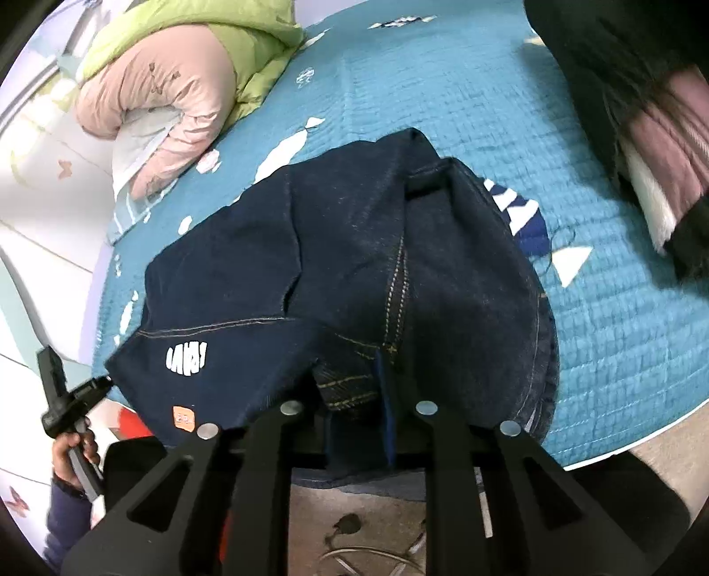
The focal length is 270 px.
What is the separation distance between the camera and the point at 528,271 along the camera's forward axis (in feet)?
0.44

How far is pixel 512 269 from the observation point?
0.452 feet

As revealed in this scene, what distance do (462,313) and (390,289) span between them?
0.04 m

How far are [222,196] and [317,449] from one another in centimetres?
41.3

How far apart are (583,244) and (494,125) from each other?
13.8 centimetres

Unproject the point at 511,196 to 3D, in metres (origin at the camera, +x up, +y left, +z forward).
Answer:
(0.069, -0.116, 0.170)

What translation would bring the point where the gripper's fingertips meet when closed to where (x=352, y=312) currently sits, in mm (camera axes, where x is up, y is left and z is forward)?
(23, 2, 35)

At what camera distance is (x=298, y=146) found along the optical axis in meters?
0.32

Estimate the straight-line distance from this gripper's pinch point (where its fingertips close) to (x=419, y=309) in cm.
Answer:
5.2

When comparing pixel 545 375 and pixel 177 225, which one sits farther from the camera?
pixel 177 225

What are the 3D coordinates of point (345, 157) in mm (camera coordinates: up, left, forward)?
(110, 8, 210)

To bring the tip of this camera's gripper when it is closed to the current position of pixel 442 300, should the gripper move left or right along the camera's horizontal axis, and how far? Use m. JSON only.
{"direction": "right", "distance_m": 0.050}

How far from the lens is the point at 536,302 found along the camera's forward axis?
0.13 metres

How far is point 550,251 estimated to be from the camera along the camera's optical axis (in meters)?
0.15

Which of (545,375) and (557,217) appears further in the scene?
(557,217)

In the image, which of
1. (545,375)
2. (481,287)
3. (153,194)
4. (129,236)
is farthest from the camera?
(129,236)

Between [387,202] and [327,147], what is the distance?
0.16 meters

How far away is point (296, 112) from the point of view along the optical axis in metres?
0.37

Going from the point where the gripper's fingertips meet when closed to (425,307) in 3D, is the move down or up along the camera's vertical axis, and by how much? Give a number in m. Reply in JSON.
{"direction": "up", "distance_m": 0.026}

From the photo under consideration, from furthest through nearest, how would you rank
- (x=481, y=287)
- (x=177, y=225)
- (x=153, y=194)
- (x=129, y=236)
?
(x=129, y=236) → (x=153, y=194) → (x=177, y=225) → (x=481, y=287)

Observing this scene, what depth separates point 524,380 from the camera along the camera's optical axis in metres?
0.12

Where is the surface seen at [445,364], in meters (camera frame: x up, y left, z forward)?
(-0.041, -0.050, 0.140)

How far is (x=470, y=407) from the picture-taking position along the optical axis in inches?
5.00

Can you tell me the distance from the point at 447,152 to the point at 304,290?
0.559ft

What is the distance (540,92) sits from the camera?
178 millimetres

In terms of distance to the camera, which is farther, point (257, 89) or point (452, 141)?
point (257, 89)

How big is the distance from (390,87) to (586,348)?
35.3cm
